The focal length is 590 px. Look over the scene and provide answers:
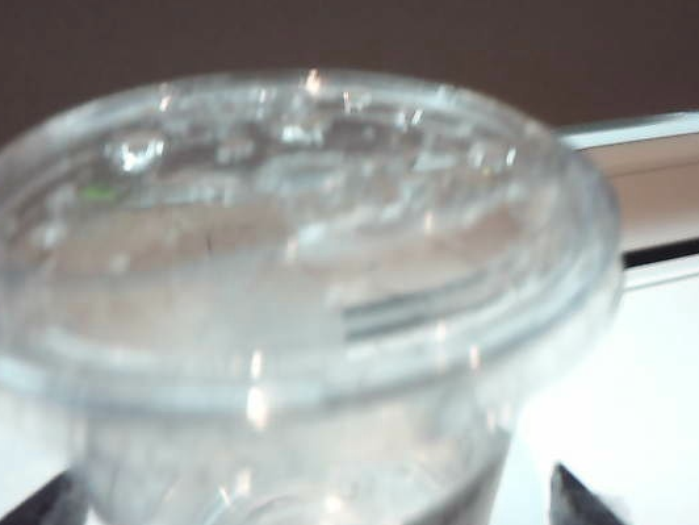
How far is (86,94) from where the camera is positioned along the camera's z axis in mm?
316

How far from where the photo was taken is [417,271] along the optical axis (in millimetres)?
294

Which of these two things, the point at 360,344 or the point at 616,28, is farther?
the point at 616,28

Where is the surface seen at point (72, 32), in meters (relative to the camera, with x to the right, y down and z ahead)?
(-0.135, -0.113, 0.297)

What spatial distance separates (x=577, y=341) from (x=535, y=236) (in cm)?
9.0

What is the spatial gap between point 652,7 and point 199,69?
0.927ft

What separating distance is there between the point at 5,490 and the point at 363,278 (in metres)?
0.16

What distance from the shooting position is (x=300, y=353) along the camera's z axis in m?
0.24

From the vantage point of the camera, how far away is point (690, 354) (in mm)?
239

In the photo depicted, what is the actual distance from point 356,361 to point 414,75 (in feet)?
0.64

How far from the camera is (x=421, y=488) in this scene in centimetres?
18.8

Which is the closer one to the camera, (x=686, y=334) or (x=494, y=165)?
(x=686, y=334)

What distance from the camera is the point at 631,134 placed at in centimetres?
43.7

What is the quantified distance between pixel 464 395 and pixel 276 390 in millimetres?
70

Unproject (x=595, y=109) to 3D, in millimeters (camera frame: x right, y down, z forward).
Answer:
(170, -105, 404)

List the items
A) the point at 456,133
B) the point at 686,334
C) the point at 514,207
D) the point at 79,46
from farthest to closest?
the point at 456,133
the point at 514,207
the point at 79,46
the point at 686,334

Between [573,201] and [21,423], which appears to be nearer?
[21,423]

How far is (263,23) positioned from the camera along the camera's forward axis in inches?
12.50

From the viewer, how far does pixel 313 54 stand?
33.3cm

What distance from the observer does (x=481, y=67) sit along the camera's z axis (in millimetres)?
364

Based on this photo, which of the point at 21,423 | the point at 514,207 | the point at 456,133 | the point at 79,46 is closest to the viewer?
the point at 21,423

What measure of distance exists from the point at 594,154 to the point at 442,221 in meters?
0.16

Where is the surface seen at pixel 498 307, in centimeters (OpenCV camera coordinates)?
(6.8, 2.0, 26.8)
